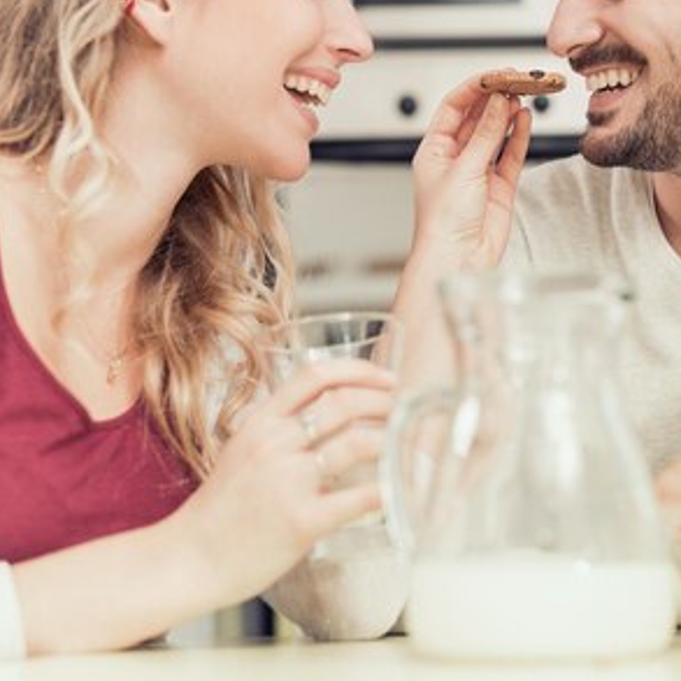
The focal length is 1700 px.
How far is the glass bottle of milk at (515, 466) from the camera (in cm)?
74.2
